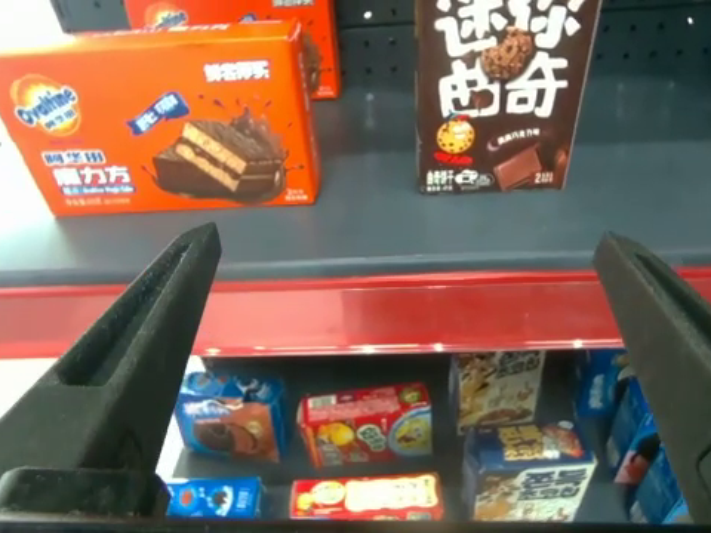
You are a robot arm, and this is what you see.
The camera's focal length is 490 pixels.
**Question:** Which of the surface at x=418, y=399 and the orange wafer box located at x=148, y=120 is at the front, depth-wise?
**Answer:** The orange wafer box located at x=148, y=120

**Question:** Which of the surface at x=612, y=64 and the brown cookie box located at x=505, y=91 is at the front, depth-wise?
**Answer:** The brown cookie box located at x=505, y=91

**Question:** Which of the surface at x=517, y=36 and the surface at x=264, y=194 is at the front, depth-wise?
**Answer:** The surface at x=517, y=36

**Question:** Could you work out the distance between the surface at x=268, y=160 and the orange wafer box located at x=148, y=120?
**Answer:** 2.7 inches

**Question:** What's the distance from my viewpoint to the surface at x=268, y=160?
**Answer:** 11.1 inches

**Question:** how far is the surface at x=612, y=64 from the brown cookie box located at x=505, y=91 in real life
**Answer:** 10.6 inches

